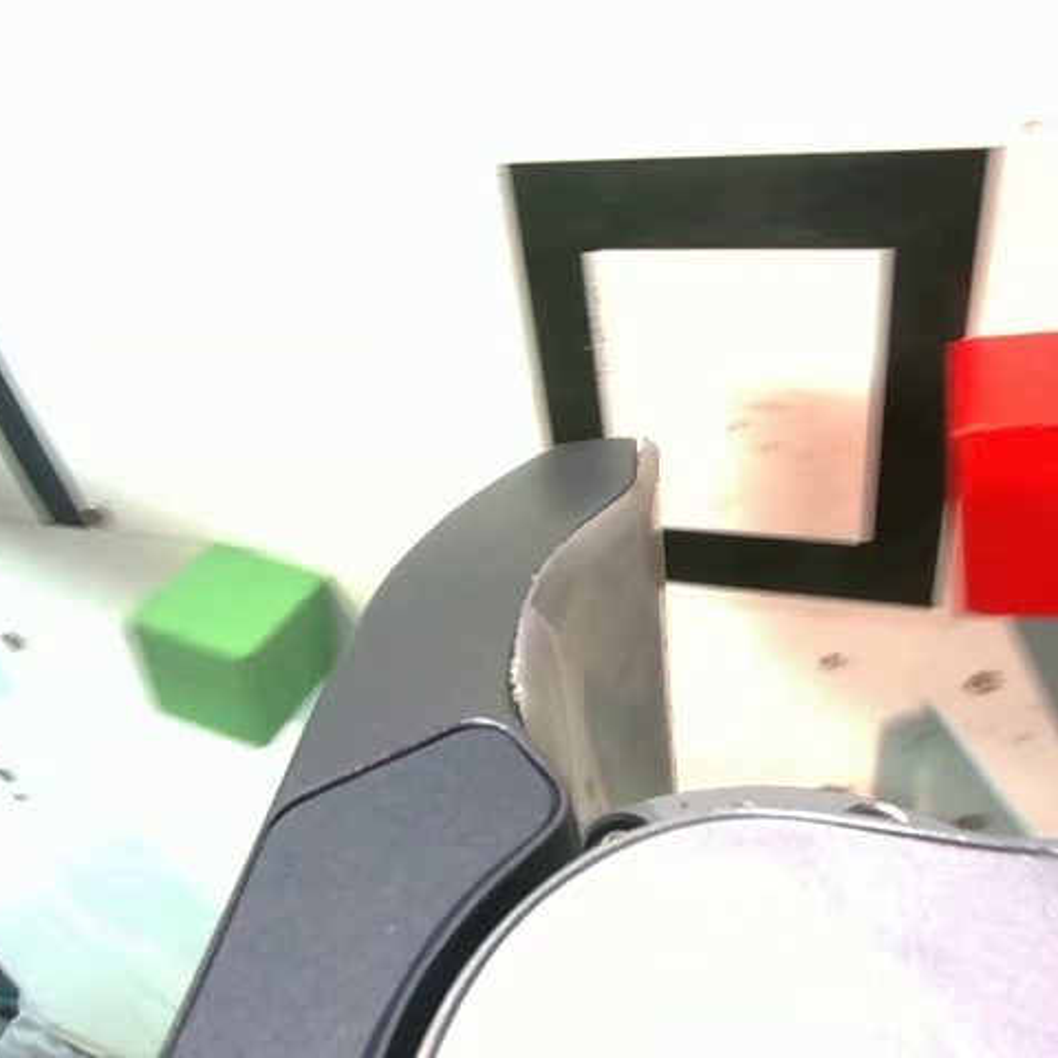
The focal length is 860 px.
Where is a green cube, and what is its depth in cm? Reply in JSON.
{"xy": [236, 638], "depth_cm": 24.1}
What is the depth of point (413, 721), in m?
0.07
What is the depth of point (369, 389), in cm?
22.1
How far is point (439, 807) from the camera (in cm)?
6.7
